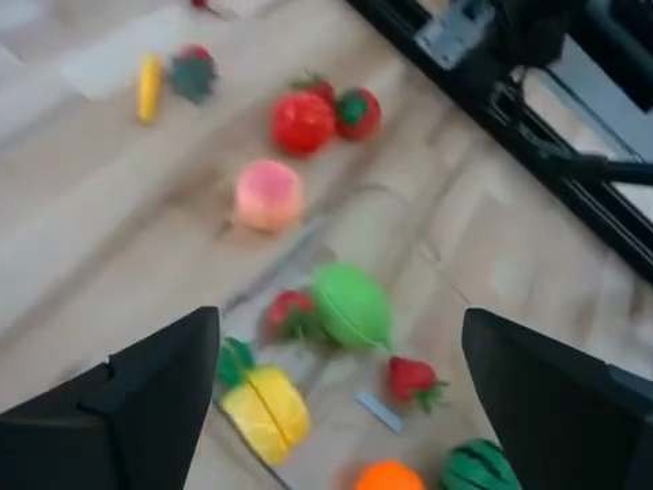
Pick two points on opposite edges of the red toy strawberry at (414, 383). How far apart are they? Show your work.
Physical size ≈ 3.1 cm
Opposite edges: (407, 400), (423, 362)
Size in the image = √((423 − 407)² + (400 − 362)²) = 41 px
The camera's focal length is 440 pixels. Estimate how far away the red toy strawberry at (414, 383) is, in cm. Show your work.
Depth = focal length × physical size / size in the image = 440 × 3.1 / 41 = 33.3 cm
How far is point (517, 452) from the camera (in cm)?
8.5
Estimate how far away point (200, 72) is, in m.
0.36
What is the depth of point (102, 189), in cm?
31.2
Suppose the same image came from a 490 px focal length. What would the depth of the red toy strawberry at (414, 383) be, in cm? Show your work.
Depth = focal length × physical size / size in the image = 490 × 3.1 / 41 = 37.0 cm
